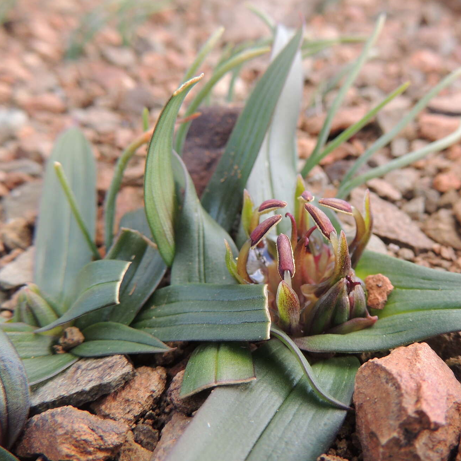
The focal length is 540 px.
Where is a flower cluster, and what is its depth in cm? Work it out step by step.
Position in the image: (306, 264)
Edge pixels: (247, 192), (353, 331)
Apparent span = sqrt((353 - 247)**2 + (331 - 192)**2) = 175 px
Real span ~ 2.4 cm
Distance = focal length * real span / apparent span = 540 * 2.4 / 175 = 7.4 cm
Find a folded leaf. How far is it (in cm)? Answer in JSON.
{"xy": [436, 308], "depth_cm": 6.8}
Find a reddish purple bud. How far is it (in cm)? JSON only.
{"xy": [285, 256], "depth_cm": 6.6}
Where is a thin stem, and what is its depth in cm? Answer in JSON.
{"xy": [403, 122], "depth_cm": 9.6}
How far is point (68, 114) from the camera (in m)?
0.123
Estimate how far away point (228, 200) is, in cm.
8.4
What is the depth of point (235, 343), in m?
0.069
